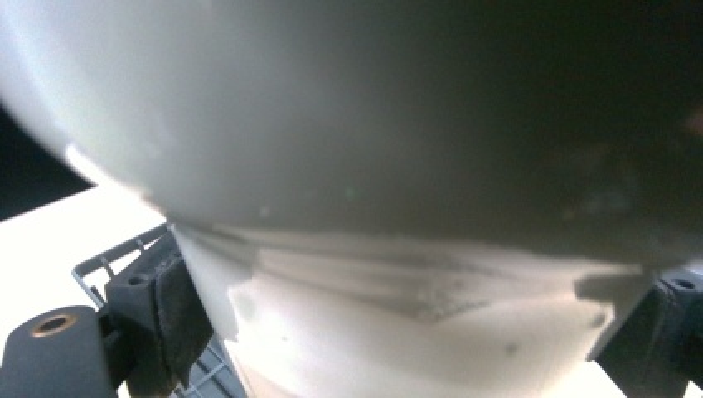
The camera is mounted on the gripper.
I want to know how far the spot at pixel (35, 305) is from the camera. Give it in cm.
Approximately 29.9 centimeters
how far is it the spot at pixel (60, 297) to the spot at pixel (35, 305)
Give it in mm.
Approximately 17 millimeters
